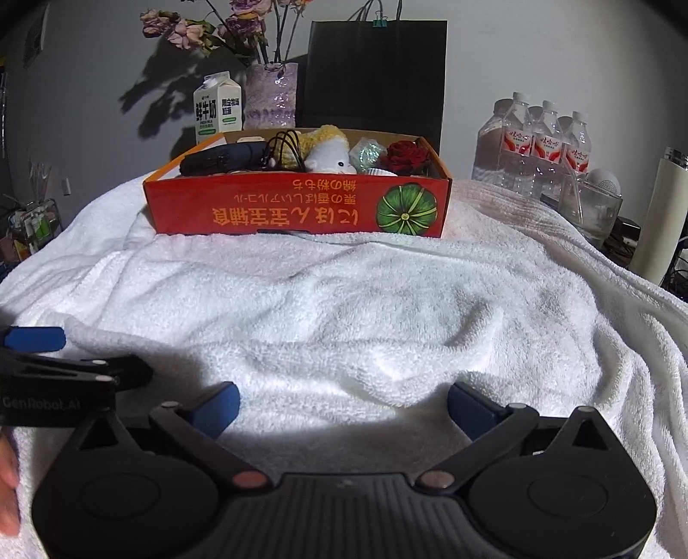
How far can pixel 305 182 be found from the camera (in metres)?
0.275

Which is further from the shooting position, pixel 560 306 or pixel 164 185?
pixel 164 185

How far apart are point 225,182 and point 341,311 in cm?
18.8

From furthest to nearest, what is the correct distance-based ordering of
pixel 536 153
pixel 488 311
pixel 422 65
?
1. pixel 536 153
2. pixel 422 65
3. pixel 488 311

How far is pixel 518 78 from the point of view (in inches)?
16.49

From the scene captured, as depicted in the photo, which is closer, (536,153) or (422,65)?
(422,65)

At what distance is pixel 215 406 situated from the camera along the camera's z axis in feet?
0.338

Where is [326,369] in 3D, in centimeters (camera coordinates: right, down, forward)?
(-0.9, 2.8, 14.8)

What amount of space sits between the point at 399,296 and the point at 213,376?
5.21 inches

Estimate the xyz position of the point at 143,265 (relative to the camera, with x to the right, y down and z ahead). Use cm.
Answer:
(-15.8, -3.4, 21.3)

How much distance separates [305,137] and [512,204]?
285mm

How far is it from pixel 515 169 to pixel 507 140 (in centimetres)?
6.5

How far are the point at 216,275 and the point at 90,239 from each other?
26.2cm

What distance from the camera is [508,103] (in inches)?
18.05

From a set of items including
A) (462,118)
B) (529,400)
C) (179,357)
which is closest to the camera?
(529,400)

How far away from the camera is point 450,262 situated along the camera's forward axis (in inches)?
10.72

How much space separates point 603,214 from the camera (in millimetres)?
275

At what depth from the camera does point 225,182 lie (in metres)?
0.278

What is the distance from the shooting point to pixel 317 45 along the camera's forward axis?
16.71 inches

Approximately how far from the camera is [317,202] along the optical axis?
29.0 centimetres

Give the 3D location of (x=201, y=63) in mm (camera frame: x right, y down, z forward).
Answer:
(-373, -636, 582)

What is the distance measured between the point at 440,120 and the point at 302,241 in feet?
1.087

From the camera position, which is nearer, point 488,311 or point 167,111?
point 488,311
